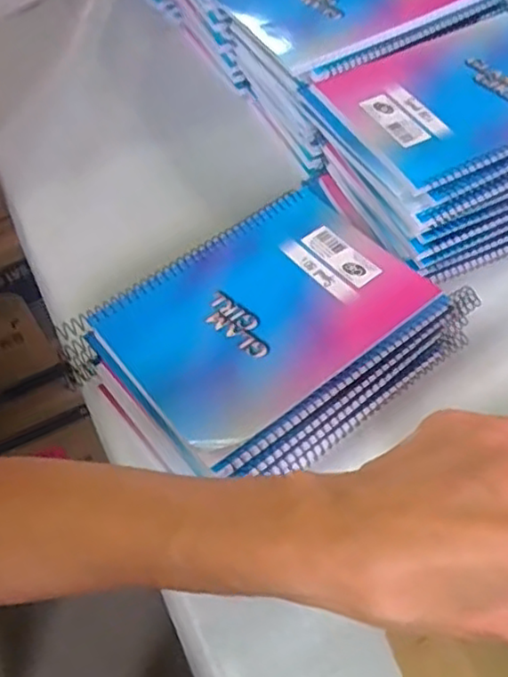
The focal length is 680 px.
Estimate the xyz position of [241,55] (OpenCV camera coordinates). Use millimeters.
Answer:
(-13, -288, 684)

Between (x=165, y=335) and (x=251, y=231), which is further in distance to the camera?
(x=251, y=231)

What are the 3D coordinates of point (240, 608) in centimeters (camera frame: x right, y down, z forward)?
(-0.8, 15.8, 40.5)

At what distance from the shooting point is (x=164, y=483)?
29.6 centimetres

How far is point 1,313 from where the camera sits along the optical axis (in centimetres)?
84.5

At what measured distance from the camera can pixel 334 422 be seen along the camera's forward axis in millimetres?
441

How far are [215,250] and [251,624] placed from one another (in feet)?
0.830

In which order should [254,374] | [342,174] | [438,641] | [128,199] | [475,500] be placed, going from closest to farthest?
[475,500]
[438,641]
[254,374]
[342,174]
[128,199]

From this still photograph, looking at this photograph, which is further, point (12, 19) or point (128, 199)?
point (12, 19)

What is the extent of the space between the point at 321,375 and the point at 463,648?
6.77 inches

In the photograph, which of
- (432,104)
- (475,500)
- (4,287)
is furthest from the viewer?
(4,287)

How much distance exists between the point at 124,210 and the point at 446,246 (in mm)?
318

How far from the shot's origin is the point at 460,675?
1.193 feet

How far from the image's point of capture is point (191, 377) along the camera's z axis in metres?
0.443

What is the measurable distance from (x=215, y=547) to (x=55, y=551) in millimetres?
83

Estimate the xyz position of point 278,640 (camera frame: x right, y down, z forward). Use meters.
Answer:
(0.015, 0.172, 0.392)

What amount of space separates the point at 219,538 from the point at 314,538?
0.129ft

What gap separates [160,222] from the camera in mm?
679

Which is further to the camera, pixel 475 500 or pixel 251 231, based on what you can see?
pixel 251 231

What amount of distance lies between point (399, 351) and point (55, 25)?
0.719 m

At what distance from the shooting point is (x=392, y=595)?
9.13 inches

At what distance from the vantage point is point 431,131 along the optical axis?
1.626ft

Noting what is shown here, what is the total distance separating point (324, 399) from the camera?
42.6 cm
